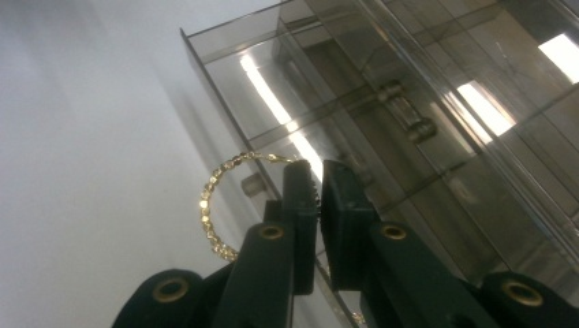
> Need depth of pixel x=523, y=242 from the camera. Measure in cm.
13.0
> Based on this photo, what's the distance between pixel x=68, y=56 and pixel x=43, y=47? Measure in cm.
2.0
> From this vantage point, how far off is pixel x=329, y=204? Measure in cm.
8.3
> In terms of depth, which comes first from the camera: pixel x=43, y=47 or pixel x=380, y=73?
pixel x=380, y=73
